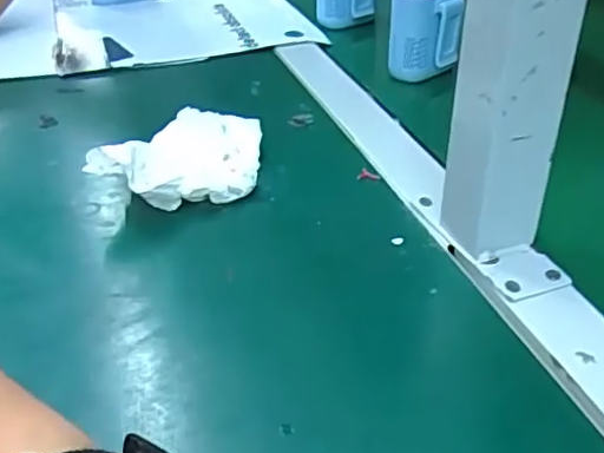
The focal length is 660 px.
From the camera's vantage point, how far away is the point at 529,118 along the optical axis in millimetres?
309

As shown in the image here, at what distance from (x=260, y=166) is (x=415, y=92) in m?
0.200

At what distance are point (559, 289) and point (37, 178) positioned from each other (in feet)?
1.096

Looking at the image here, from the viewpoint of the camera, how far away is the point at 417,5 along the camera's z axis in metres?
0.526

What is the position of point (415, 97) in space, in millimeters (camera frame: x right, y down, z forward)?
(100, -114, 576)

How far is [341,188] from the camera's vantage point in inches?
16.48

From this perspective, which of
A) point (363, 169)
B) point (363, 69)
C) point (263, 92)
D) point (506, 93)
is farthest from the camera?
point (363, 69)

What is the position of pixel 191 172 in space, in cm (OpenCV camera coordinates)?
(-6.6, -3.2, 39.8)

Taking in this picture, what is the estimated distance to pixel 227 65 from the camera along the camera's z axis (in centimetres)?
60.8

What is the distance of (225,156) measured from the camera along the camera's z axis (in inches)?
16.58

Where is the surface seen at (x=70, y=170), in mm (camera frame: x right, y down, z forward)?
(-157, -38, 449)

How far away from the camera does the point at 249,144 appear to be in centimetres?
44.6

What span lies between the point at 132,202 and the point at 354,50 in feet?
1.229

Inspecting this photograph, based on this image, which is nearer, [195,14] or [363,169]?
[363,169]

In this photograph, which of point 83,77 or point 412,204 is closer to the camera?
point 412,204

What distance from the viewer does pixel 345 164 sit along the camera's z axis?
43.9cm

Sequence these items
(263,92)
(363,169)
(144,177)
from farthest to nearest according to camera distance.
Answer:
(263,92)
(363,169)
(144,177)

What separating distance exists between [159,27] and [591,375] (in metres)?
0.589

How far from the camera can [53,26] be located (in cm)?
71.0

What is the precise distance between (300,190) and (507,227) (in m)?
0.135

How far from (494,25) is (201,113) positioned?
0.784ft

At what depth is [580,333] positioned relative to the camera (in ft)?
1.011
